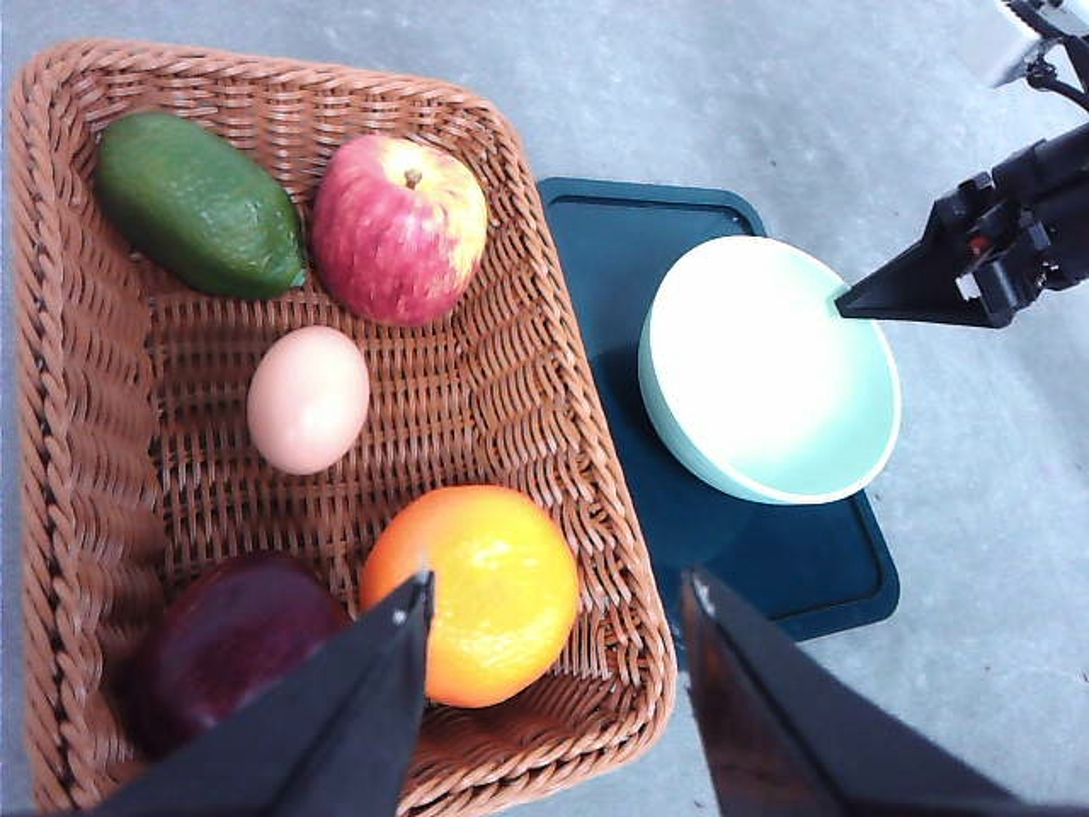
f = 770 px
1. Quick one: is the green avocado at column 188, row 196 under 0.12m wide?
yes
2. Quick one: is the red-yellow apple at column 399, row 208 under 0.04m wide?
no
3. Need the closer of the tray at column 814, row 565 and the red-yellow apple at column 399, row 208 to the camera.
The red-yellow apple is in front.
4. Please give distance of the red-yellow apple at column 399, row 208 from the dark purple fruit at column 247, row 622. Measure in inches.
Looks like 6.3in.
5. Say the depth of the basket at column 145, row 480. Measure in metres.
Depth: 0.281m.
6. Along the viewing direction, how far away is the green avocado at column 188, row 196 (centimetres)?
Depth: 28.6cm.
